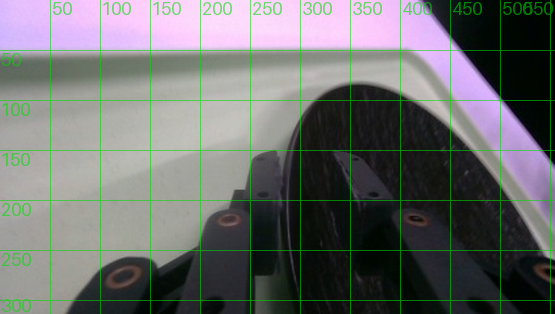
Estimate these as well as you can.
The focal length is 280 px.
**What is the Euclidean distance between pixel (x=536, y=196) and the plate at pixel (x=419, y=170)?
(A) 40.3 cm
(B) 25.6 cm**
B

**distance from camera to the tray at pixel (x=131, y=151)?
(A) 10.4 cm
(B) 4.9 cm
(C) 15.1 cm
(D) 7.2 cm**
A

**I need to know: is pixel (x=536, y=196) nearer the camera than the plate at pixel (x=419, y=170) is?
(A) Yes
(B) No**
B

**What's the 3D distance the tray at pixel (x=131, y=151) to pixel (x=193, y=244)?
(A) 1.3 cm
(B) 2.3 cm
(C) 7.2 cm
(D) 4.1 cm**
D

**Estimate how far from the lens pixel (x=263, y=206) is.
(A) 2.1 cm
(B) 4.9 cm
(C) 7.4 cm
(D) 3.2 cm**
C

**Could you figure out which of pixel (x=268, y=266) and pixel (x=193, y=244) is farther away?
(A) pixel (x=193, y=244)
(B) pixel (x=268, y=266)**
A

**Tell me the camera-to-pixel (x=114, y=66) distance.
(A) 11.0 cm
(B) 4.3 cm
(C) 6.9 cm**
A

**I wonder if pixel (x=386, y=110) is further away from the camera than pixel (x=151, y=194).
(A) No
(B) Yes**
B

